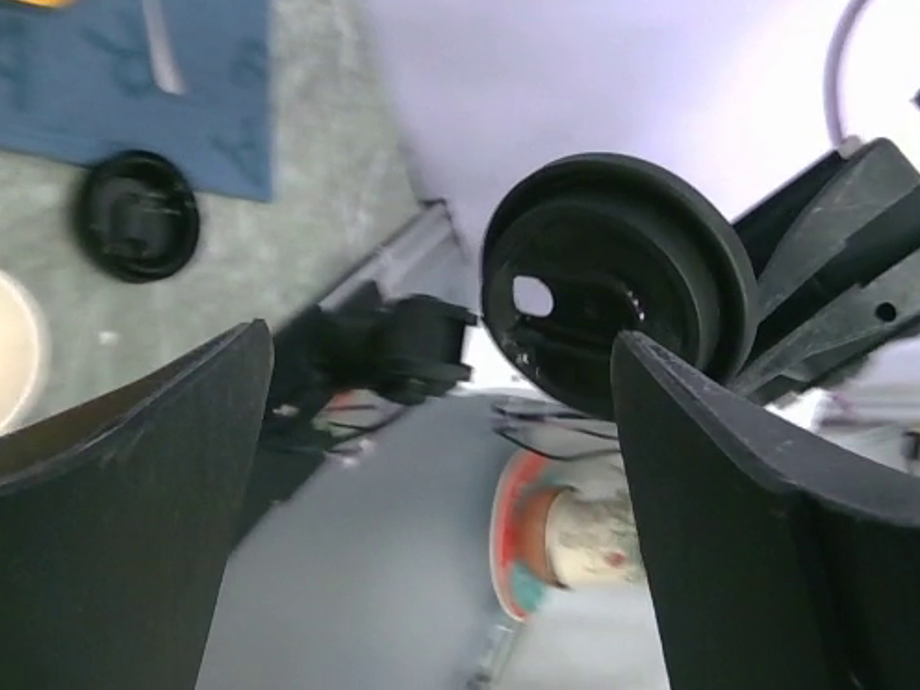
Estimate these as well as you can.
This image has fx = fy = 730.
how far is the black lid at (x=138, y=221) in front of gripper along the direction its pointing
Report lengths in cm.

24.7 cm

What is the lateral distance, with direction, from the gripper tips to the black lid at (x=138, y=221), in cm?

left by 22.2 cm

